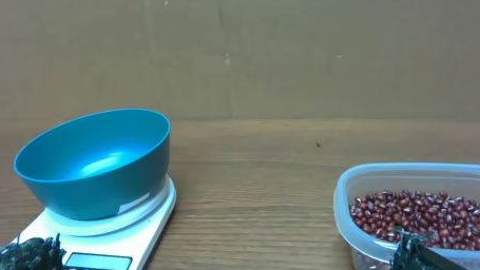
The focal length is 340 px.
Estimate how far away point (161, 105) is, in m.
0.680
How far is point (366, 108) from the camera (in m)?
0.587
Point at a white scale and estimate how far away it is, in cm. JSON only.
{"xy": [110, 244], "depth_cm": 34.1}
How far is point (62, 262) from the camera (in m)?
0.329
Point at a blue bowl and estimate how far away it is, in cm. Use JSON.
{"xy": [91, 165], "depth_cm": 44.1}
